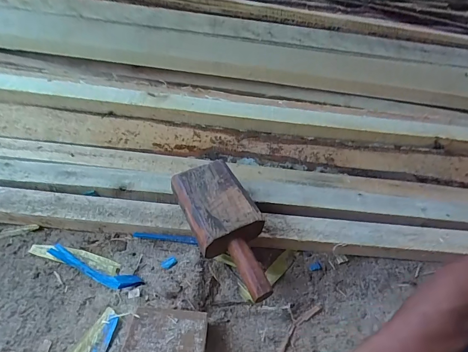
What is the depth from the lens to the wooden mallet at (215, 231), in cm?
61.3
